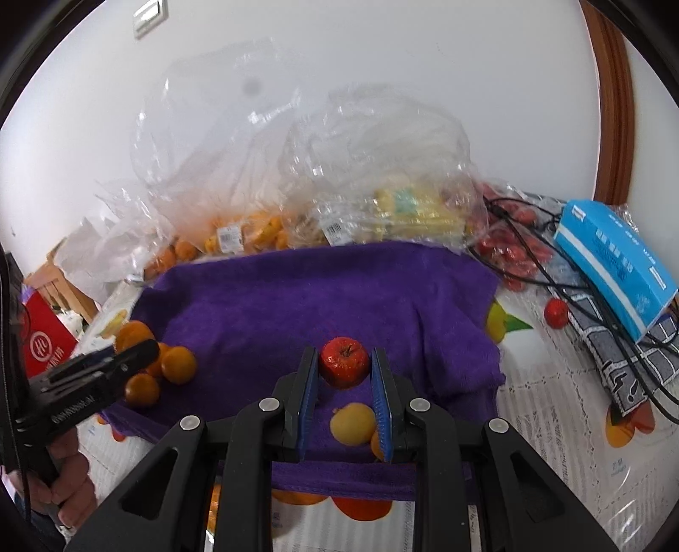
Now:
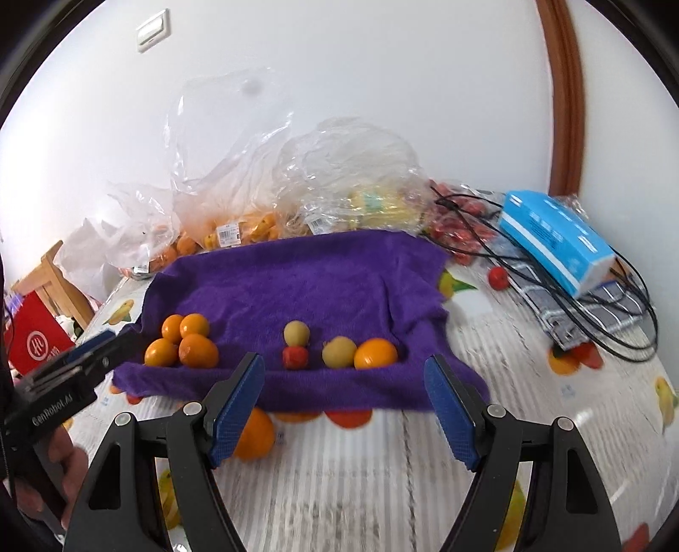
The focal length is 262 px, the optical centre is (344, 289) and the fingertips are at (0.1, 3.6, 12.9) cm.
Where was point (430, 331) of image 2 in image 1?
[483, 408]
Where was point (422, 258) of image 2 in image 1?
[467, 282]
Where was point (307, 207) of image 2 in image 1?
[321, 210]
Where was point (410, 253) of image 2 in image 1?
[452, 277]
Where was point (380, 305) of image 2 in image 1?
[413, 349]
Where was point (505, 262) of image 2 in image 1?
[564, 292]
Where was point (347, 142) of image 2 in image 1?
[375, 126]
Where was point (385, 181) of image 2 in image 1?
[424, 179]
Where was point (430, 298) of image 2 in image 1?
[485, 356]
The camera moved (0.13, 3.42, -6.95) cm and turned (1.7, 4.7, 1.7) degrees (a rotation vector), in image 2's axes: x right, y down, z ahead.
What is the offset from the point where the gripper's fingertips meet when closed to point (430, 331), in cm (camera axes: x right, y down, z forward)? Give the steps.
Same point in image 1: (483, 408)
Lens distortion: too large to triangulate
Depth ≈ 19.0 cm
Right of the camera ≈ 6.6 cm
Down from the camera ≈ 3.2 cm
Offset = (right, down, depth) - fingertips = (6.6, 3.2, 19.0) - (0.1, 3.6, 12.9) = (6.5, -0.4, 6.1) cm
Between the fingers? no
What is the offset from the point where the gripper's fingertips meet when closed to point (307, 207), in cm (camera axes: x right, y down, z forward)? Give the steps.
Same point in image 1: (321, 210)
Lens distortion: small
With the camera's turn undone = (321, 210) rotated by (-1.7, -4.7, -1.7) degrees = (297, 219)
Disparity in y = 219 - 207 = 12 px
Pixels from centre = 219 - 289 = -70 px
Depth = (focal length × move down - pixels from centre × move ahead) / disparity = (262 × 3.42 - (-70) × (-6.95)) / 12 = (896.04 - 486.5) / 12 = 409.54 / 12 = 34.1 cm
Right of the camera ≈ -5.0 cm
Down from the camera ≈ -11.0 cm
Offset = (right, down, depth) - fingertips = (-5.0, -11.0, 34.1) - (0.1, 3.6, 12.9) = (-5.1, -14.6, 21.2) cm
Between the fingers? no
